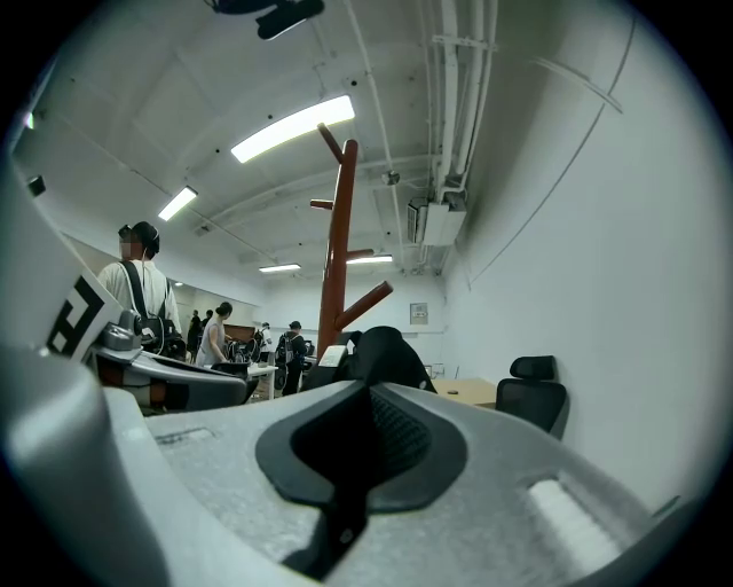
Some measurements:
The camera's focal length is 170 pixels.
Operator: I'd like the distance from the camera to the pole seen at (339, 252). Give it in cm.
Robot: 24.7 centimeters
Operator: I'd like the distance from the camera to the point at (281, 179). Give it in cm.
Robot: 239.6 centimeters
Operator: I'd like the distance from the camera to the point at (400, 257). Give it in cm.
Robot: 441.7 centimeters
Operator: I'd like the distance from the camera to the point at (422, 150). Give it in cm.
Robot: 194.7 centimeters
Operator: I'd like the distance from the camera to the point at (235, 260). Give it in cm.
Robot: 459.7 centimeters
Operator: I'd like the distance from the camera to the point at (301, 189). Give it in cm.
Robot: 259.6 centimeters
